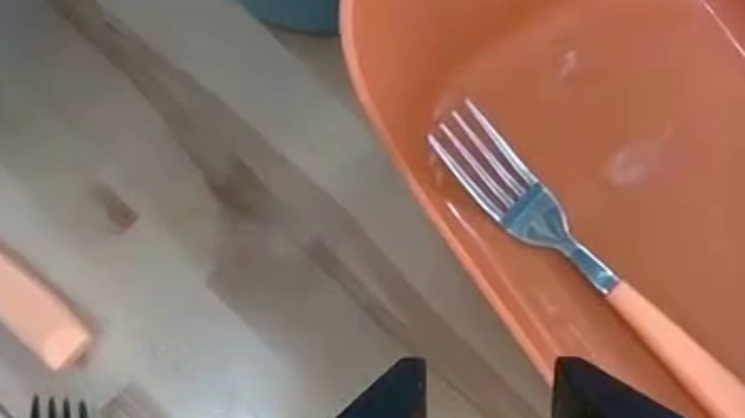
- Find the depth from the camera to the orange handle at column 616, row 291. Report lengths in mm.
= 270
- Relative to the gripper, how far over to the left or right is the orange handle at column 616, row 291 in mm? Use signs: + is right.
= 57
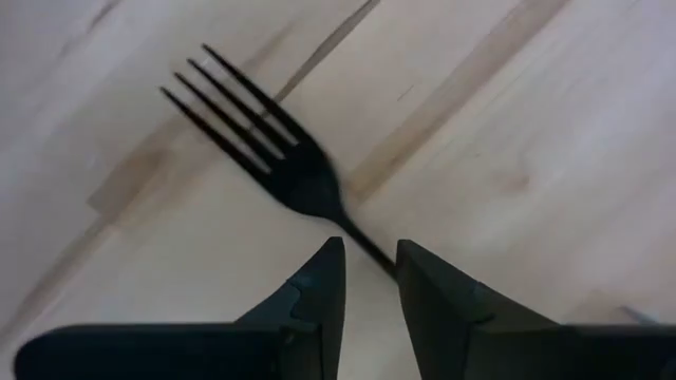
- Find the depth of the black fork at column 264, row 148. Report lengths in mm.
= 112
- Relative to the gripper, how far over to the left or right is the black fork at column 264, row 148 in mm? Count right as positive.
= -35
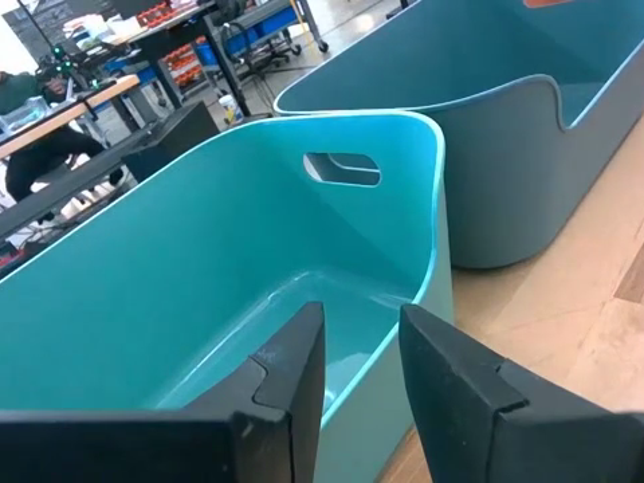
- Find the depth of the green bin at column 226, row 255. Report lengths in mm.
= 301
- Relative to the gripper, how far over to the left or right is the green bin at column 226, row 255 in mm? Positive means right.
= -78
